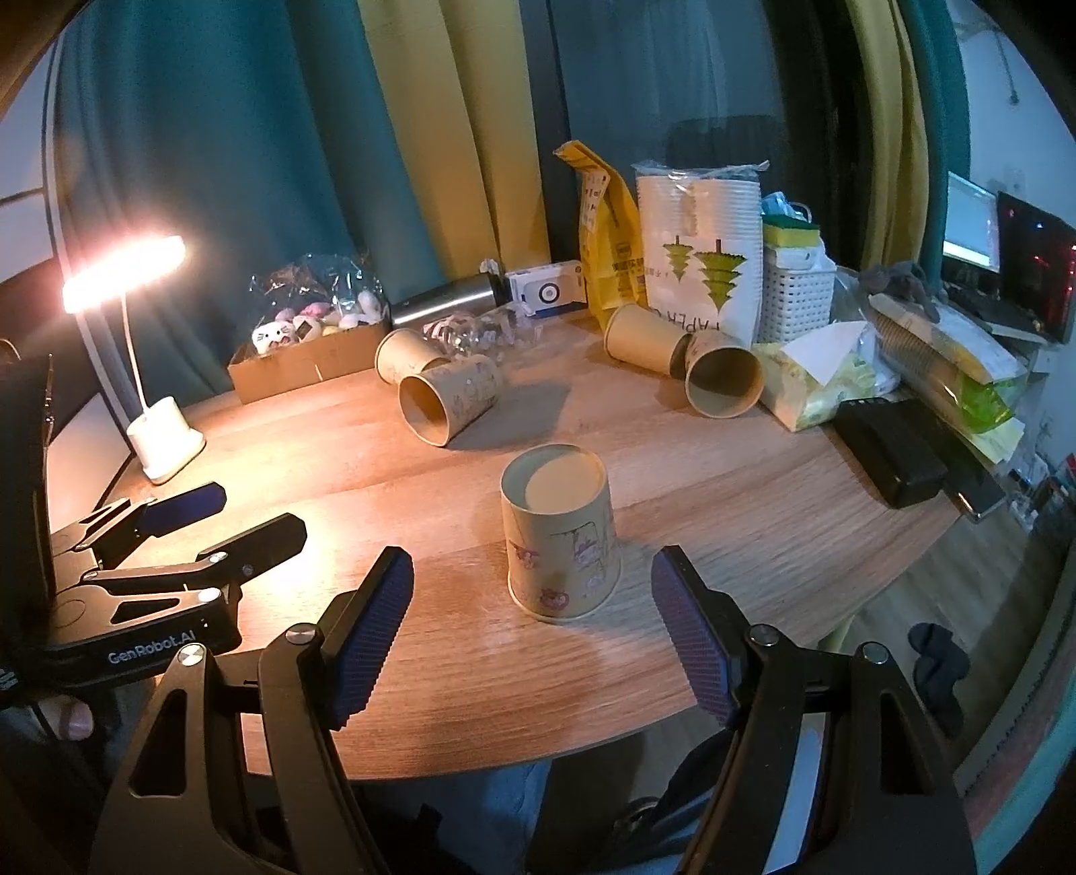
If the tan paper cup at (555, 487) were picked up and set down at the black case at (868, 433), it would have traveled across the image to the right.
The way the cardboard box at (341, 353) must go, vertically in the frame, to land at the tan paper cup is down.
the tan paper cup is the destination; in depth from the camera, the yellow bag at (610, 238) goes closer
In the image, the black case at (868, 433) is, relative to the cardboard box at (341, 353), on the right.
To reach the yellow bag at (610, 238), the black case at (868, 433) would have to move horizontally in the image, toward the left.
